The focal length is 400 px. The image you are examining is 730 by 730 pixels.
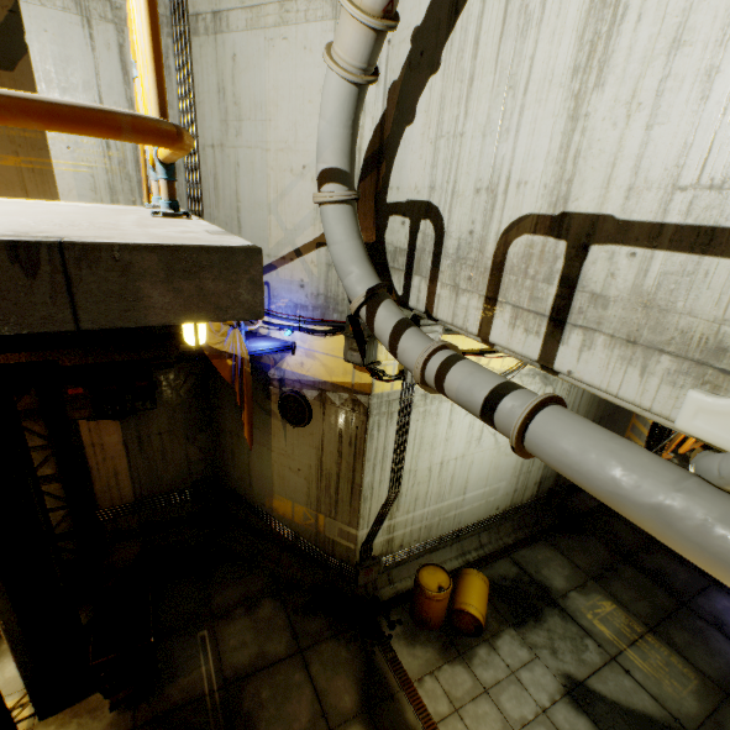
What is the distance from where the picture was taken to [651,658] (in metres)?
8.45

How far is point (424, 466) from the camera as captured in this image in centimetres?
874

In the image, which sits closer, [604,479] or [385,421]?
[604,479]

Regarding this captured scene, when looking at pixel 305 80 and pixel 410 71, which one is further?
pixel 305 80

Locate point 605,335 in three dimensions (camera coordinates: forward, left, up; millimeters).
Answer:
(3309, -2001, 242)

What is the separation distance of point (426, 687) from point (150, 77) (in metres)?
9.80

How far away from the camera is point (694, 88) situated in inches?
104

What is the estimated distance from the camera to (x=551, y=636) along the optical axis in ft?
28.6

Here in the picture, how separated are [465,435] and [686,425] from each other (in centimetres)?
636

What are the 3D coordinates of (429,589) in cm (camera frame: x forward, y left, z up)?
(828, -136, -479)

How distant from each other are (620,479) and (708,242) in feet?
5.54

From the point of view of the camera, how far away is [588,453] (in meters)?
2.96

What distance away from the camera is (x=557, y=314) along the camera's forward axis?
12.1 ft

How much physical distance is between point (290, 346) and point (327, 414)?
153 centimetres

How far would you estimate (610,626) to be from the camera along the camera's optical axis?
9076mm

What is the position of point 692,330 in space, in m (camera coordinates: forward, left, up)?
(2.78, -2.28, 0.24)

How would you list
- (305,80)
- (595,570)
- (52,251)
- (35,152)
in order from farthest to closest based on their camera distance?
(595,570) → (35,152) → (305,80) → (52,251)

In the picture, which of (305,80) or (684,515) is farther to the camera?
(305,80)

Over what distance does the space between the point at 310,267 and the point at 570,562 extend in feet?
34.1

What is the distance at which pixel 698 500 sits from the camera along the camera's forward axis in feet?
7.97

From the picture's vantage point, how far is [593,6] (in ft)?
10.3

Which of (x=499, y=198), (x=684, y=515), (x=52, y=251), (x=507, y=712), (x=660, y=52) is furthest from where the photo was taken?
(x=507, y=712)

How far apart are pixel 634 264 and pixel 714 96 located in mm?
1068
